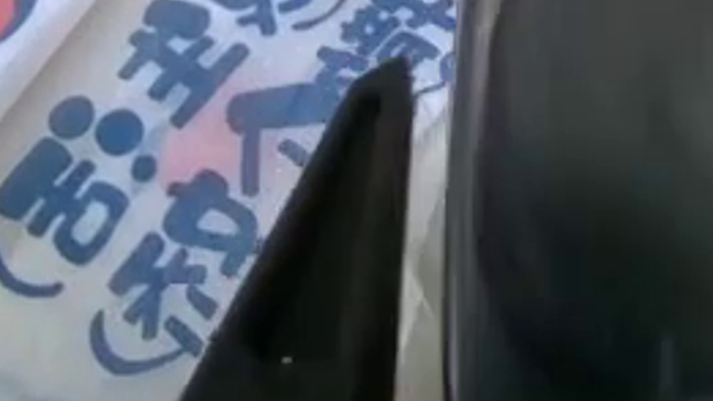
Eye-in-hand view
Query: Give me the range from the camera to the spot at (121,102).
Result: Approximately 0.175 m.
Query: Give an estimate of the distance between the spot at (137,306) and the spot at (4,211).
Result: Approximately 0.031 m.
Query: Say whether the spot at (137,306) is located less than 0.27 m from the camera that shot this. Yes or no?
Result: Yes.
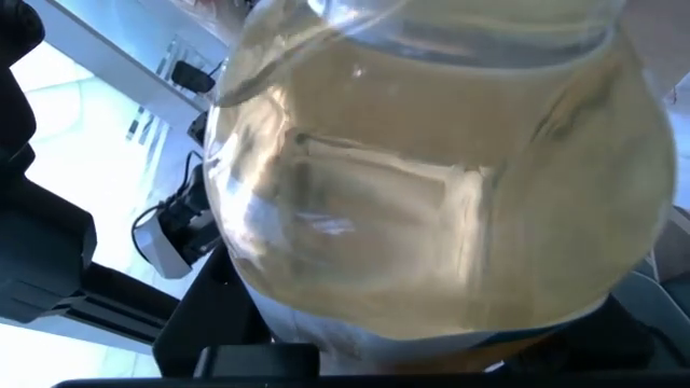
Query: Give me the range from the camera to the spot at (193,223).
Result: Approximately 0.616 m.
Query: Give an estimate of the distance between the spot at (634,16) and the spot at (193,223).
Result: Approximately 0.870 m.
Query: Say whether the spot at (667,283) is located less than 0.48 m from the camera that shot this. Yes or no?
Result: No.
